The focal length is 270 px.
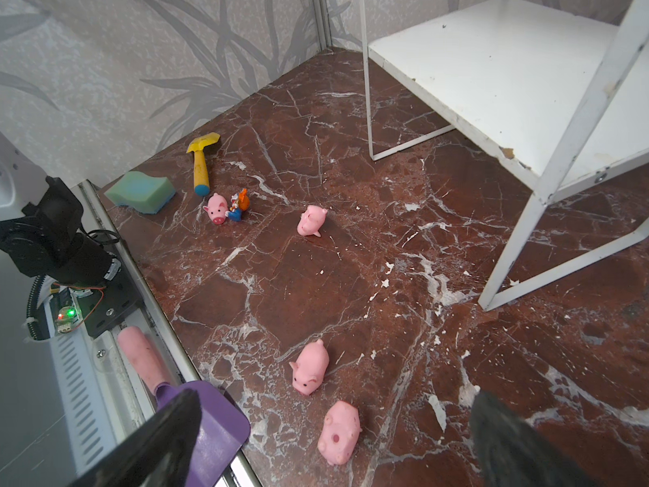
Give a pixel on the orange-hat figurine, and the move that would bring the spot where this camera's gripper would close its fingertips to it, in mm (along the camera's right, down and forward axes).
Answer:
[242,205], offset (-133, -108, 349)

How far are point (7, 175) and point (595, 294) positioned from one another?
0.613 m

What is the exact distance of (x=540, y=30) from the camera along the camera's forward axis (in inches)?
11.13

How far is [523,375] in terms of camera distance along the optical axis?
25.0 centimetres

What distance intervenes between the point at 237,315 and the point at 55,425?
0.219 metres

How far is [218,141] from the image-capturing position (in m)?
0.615

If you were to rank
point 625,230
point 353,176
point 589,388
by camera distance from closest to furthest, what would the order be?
point 589,388, point 625,230, point 353,176

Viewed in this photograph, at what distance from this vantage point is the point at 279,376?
0.969ft

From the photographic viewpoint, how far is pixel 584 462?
0.687ft

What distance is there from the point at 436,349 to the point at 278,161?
1.323 ft

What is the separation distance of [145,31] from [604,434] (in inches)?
35.29

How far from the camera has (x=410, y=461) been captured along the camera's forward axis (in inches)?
9.14

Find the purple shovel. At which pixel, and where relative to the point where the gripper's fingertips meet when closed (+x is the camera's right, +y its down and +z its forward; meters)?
(213, 430), offset (-0.107, 0.116, 0.169)

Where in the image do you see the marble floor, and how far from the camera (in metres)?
[415, 337], 0.290 metres

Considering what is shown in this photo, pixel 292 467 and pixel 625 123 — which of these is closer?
pixel 625 123

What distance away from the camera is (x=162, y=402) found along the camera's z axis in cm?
27.9

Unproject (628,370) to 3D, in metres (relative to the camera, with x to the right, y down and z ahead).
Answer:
(0.271, 0.106, 0.237)

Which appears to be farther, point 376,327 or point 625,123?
point 376,327

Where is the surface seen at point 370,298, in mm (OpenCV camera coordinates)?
(55, 62, 326)

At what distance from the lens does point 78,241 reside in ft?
1.231
